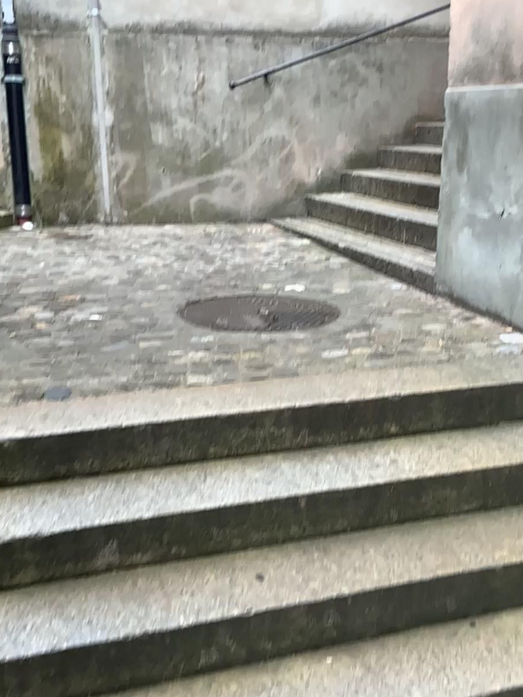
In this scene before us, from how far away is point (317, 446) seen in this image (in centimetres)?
297

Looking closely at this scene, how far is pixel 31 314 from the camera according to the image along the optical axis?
14.0ft

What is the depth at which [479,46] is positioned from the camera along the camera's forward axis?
12.9 ft

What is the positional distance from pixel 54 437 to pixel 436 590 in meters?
1.19

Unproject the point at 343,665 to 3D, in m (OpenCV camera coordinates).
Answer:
(0.21, 0.82, 2.43)

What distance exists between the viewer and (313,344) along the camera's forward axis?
3717mm

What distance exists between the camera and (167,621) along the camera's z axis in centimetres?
235

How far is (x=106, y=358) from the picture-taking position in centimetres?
355

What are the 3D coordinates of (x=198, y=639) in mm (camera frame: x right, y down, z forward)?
(-154, 720, 2338)

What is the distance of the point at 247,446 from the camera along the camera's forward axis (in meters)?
2.93

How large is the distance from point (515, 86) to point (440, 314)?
42.5 inches

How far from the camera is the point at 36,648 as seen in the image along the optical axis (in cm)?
223

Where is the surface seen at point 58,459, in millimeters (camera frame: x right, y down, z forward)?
(-597, 326, 2798)

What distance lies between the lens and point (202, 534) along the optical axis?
265cm

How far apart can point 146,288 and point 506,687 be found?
2941mm
